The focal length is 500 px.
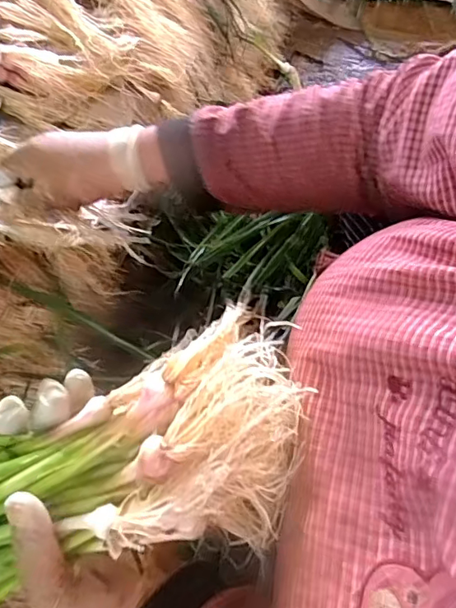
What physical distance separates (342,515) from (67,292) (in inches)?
16.10

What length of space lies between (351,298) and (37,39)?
0.525 meters

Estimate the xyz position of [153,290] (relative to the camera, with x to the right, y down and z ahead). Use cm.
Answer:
(-10.3, -3.2, 75.3)

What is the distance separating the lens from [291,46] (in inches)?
44.41

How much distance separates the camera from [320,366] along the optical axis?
11.79 inches

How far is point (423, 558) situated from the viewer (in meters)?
0.235

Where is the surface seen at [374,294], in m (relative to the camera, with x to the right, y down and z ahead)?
(0.089, -0.010, 0.290)

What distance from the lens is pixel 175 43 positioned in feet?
2.289

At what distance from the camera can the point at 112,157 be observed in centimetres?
39.1

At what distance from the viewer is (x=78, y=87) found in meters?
0.593

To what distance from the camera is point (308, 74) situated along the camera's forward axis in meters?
1.106

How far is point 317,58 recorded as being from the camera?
3.720ft

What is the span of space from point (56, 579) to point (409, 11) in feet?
4.368

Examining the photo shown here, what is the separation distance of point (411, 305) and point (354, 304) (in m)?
0.040

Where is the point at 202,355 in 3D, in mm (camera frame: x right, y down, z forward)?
(-12, 26, 306)

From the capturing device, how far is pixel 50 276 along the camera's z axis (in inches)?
21.48

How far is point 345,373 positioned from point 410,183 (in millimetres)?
131
